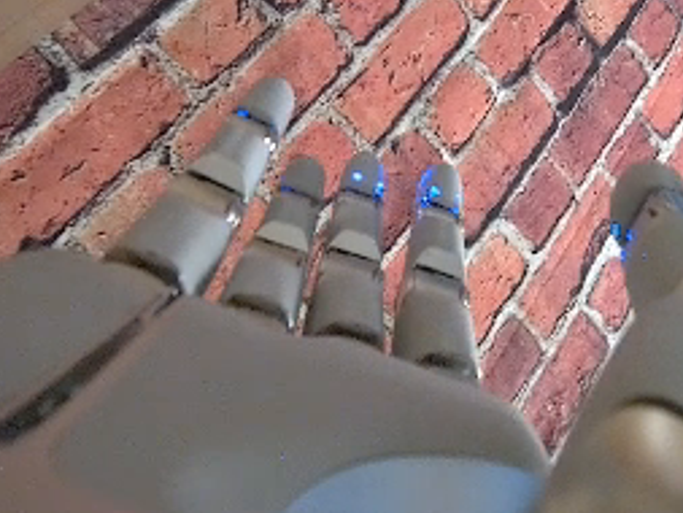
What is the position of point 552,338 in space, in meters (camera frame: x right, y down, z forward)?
(0.230, 0.082, 0.634)

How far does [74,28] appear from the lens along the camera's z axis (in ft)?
1.64

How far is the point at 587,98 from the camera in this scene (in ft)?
2.17

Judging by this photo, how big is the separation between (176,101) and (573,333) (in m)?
0.46

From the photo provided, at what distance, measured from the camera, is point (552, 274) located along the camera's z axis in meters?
0.64

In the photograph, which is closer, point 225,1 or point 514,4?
point 225,1

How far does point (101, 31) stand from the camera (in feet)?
1.66

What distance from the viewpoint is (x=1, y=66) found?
47.2cm

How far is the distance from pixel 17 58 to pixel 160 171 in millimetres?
126

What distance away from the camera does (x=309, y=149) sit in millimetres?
552

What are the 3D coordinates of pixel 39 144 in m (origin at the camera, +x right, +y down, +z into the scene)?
(-0.226, -0.082, 0.491)

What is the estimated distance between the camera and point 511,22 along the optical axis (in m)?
0.63

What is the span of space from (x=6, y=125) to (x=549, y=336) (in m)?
0.53

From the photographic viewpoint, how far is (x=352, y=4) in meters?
0.57

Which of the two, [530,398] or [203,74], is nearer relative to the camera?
[203,74]

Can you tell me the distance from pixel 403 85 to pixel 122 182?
0.881 ft

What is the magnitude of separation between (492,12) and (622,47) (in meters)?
0.19

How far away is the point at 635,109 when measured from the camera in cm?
68.6

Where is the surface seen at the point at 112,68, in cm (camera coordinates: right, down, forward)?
(-18.3, -14.4, 51.1)

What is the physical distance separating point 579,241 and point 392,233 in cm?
23.0
